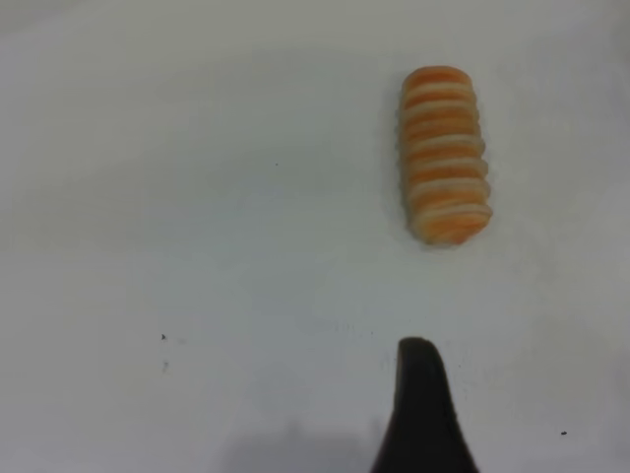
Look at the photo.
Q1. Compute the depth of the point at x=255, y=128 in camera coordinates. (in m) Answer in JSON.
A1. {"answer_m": 0.509}

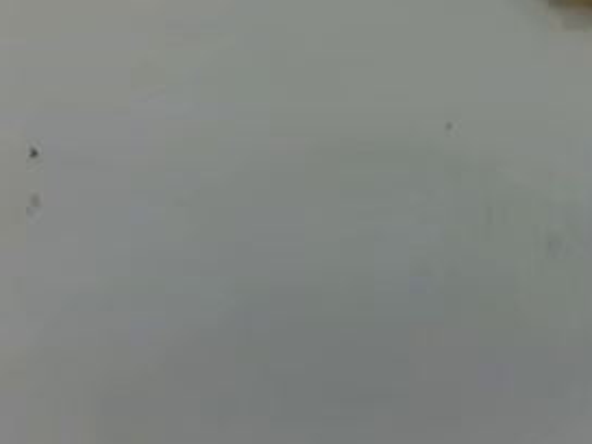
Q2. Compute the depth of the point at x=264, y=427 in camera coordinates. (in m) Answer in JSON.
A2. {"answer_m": 0.444}

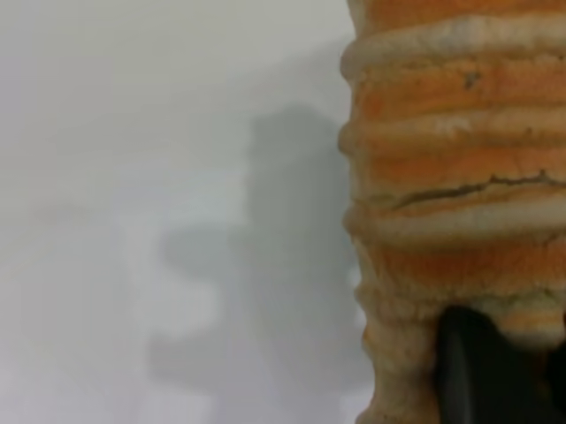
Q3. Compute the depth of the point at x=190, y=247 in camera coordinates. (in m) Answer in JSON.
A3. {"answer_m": 0.325}

